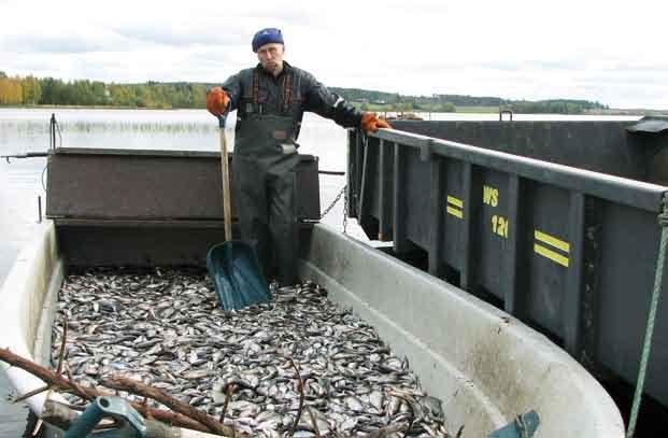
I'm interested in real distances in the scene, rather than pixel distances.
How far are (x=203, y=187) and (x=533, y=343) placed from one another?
483 cm

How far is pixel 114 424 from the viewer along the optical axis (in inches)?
101

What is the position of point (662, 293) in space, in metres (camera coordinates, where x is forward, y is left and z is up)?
(3.07, -1.25, -0.28)

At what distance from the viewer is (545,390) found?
342 centimetres

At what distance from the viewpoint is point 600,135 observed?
6871 millimetres

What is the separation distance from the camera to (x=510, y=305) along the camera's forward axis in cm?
423

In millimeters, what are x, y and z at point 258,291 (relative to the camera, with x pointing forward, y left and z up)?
(6910, 646, -618)

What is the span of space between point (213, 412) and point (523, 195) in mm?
2023

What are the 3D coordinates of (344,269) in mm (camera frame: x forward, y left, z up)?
(6734, -90, -423)

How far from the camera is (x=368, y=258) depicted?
614cm

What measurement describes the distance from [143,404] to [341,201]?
2437 centimetres

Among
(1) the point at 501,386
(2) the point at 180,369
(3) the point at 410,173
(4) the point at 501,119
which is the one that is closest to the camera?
(1) the point at 501,386

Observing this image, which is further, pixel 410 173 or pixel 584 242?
pixel 410 173

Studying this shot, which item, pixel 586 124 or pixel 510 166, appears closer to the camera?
pixel 510 166

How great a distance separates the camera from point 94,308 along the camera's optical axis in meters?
6.44

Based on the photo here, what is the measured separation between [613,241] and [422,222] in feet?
7.99

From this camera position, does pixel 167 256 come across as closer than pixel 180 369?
No

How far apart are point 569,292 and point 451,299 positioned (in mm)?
1030

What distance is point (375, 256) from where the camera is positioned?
5980 mm

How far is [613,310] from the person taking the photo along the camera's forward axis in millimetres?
3461

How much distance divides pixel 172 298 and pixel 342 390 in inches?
103

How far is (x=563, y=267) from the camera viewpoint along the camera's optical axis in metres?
3.80

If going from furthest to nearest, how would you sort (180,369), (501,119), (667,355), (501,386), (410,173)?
1. (501,119)
2. (410,173)
3. (180,369)
4. (501,386)
5. (667,355)
